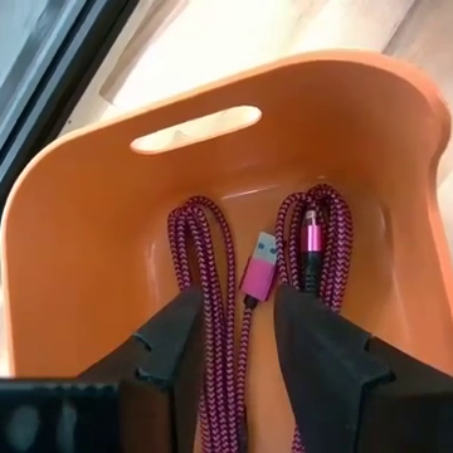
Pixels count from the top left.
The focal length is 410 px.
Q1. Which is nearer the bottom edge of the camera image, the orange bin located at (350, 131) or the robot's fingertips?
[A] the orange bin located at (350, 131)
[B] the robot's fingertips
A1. [B]

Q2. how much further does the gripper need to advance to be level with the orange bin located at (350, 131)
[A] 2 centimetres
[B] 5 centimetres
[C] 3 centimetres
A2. [B]

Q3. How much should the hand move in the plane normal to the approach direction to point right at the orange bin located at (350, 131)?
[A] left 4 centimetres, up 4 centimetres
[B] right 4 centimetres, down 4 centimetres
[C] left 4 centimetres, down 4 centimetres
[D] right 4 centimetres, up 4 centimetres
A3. [D]

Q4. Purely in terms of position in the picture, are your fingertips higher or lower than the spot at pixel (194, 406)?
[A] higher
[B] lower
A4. [A]

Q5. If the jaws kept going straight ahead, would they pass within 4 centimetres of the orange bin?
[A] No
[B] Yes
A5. [A]

